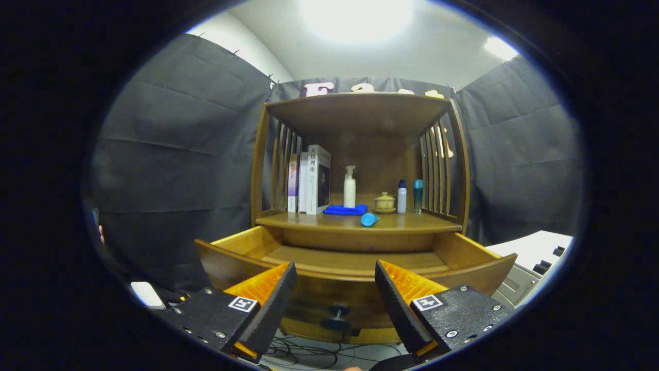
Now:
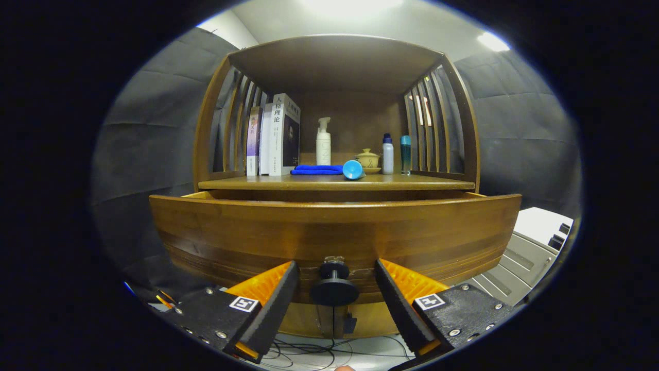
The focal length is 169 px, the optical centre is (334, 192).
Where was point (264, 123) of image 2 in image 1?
[302, 170]
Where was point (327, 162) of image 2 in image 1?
[352, 204]
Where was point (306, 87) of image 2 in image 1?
[335, 134]
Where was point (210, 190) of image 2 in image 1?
[262, 225]
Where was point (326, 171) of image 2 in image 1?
[350, 213]
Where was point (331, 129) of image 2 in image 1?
[357, 173]
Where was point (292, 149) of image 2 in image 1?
[324, 191]
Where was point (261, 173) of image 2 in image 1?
[300, 211]
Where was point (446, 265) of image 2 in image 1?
hidden
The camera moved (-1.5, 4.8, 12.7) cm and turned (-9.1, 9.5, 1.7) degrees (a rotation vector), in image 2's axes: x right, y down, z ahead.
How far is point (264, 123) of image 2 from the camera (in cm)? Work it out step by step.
Match in image 1: (302, 170)
Lens distortion: too large to triangulate
Depth ≈ 41.3 cm
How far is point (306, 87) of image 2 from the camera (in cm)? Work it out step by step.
Match in image 1: (335, 134)
Lens distortion: too large to triangulate
Depth ≈ 50.2 cm
